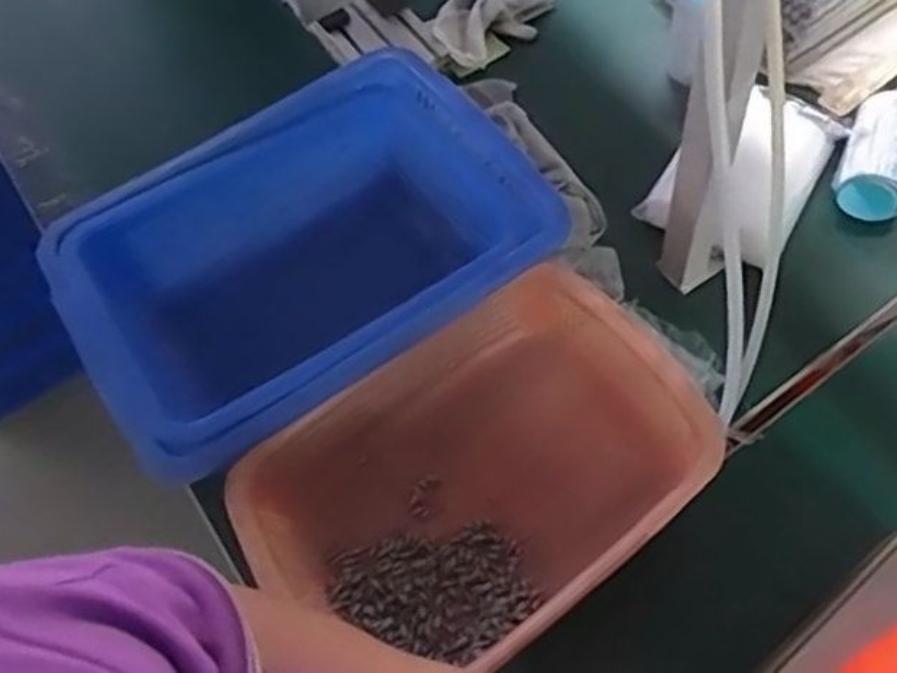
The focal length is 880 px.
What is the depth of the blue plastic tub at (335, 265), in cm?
73.3
